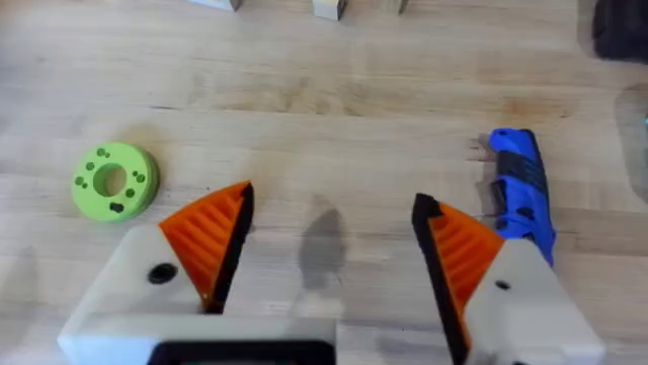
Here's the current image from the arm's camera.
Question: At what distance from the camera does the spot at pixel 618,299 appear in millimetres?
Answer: In camera coordinates, the spot at pixel 618,299 has a depth of 373 millimetres.

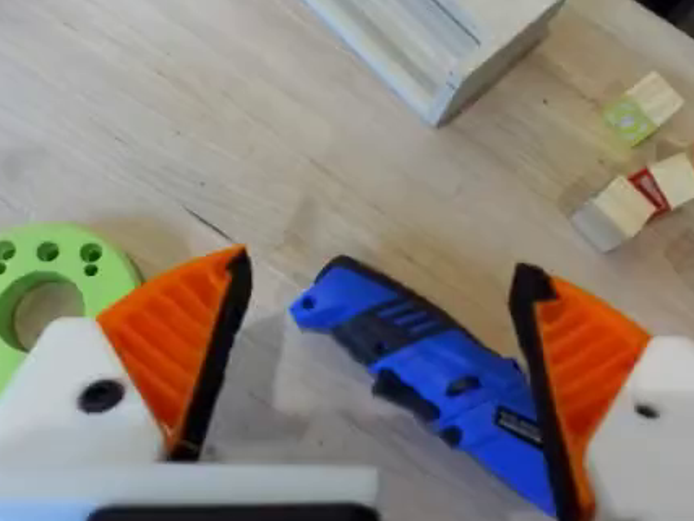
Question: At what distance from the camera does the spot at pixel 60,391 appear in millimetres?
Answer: In camera coordinates, the spot at pixel 60,391 has a depth of 154 millimetres.

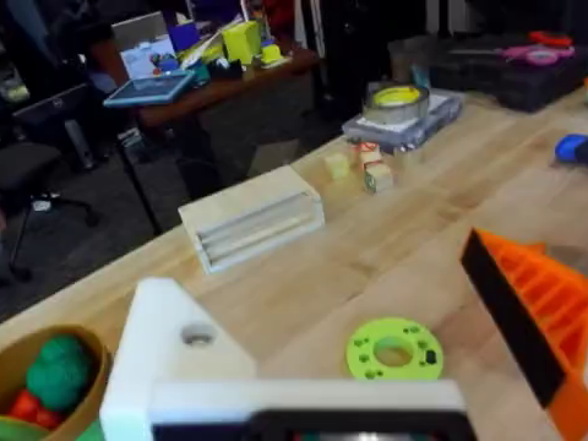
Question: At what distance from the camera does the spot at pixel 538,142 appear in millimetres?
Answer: In camera coordinates, the spot at pixel 538,142 has a depth of 722 millimetres.

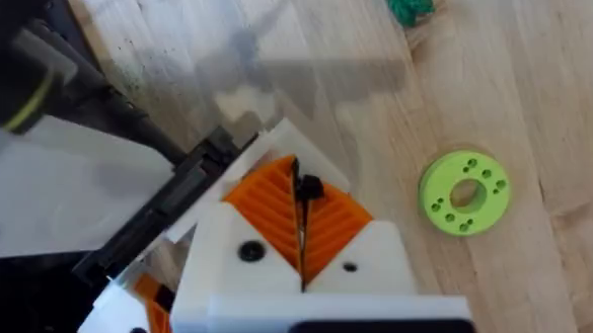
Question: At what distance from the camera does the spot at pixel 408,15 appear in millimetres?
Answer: In camera coordinates, the spot at pixel 408,15 has a depth of 340 millimetres.

